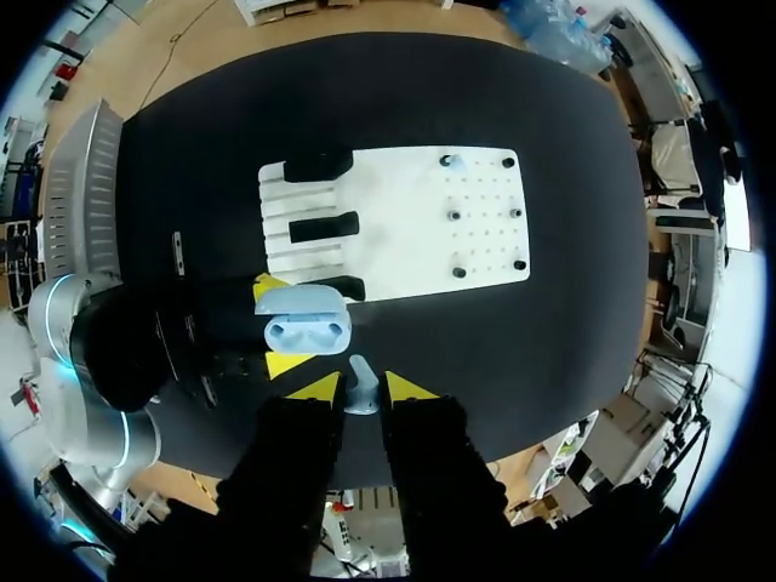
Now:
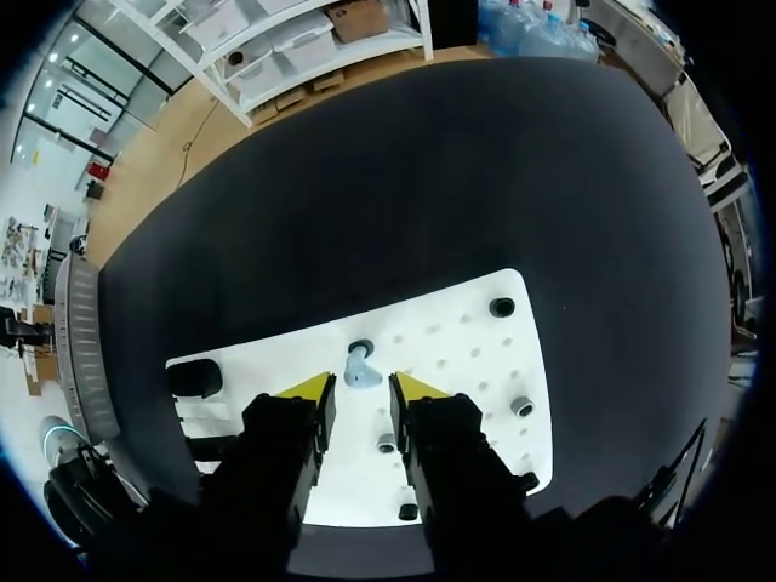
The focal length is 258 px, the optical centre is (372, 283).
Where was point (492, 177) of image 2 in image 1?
[510, 111]
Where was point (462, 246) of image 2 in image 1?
[493, 134]
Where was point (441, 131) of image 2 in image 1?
[490, 81]
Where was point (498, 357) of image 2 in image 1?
[506, 186]
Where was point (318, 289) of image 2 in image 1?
[419, 130]
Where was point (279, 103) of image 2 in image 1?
[288, 9]
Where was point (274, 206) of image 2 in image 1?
[391, 81]
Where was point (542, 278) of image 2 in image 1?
[526, 162]
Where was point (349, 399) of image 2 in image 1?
[434, 188]
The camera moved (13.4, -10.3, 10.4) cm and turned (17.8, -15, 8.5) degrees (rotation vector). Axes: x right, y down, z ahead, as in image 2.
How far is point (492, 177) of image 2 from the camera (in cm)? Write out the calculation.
In image 1: (510, 111)
Lens distortion: too large to triangulate
Depth ≈ 14.6 cm
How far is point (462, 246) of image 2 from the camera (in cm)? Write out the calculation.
In image 1: (493, 134)
Lens distortion: too large to triangulate
Depth ≈ 14.5 cm
